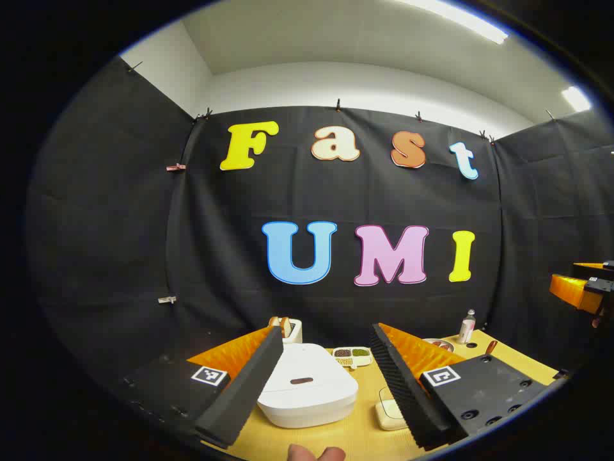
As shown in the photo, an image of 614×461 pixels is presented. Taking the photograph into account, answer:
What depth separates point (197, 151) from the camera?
950 mm

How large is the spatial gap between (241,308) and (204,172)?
789mm

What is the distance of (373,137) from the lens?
2.977 ft

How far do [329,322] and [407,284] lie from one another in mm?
407

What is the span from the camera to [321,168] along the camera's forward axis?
910 mm

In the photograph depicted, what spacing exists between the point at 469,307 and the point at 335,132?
1.270 meters

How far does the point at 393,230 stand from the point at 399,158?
16.34 inches

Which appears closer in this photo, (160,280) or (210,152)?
(160,280)

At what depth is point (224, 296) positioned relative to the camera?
869mm

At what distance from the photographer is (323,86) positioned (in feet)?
3.235

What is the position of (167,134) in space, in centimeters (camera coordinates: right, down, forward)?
(-74.9, -57.2, 78.3)

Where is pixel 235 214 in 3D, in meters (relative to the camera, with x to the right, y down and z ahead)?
(-0.339, -0.087, 0.915)

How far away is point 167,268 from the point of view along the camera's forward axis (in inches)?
32.00

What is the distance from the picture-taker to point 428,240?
0.827m

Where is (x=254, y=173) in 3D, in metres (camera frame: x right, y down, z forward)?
(-0.253, -0.307, 0.926)

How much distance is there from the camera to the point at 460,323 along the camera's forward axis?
75.3 cm

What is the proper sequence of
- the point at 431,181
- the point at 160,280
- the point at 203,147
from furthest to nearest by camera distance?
the point at 203,147
the point at 431,181
the point at 160,280

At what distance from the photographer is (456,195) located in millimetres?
833

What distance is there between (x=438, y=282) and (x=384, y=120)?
1.000 m

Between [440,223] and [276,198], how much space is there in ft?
2.599

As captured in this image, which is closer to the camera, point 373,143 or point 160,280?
point 160,280

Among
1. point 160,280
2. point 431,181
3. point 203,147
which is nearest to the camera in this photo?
point 160,280
